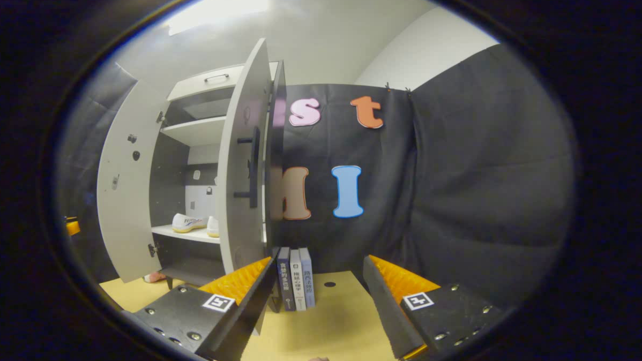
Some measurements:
Camera-wise, the surface at (445, 162) or the surface at (202, 273), which is closer? Tell me briefly.
Pretty sure it's the surface at (202, 273).
Compute the depth of the surface at (232, 125) in camera coordinates. Tell me briefly.
Looks like 0.232 meters.
Taking 1 meter as the threshold, is the surface at (203, 105) beyond it from the camera?
Nope.
Estimate how far from the lens the surface at (248, 204) is. Tell me briefly.
The depth is 0.329 meters.
Work out how far the surface at (202, 80) is from the camera's viewpoint. Tell me briefly.
Estimated at 0.473 meters.
Report the depth value at the surface at (259, 220). Tell me briefly.
0.418 meters.
